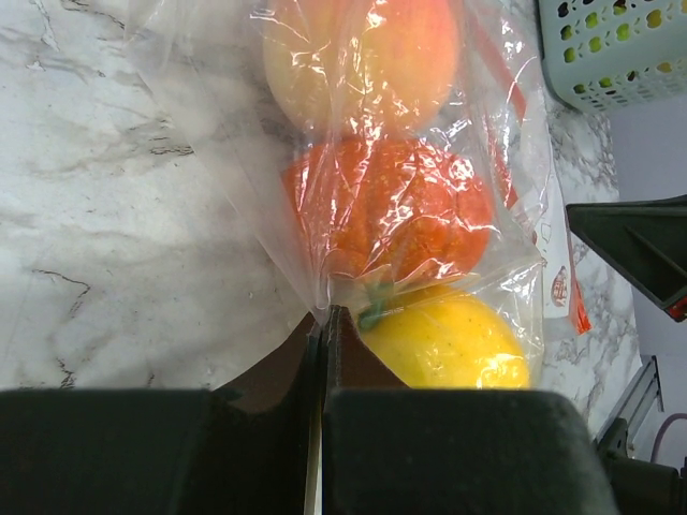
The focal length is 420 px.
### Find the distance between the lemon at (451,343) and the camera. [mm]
144 mm.

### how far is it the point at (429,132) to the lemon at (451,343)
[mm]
76 mm.

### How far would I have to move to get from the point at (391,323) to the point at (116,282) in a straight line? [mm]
92 mm.

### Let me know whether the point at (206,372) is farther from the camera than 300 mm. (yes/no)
No.

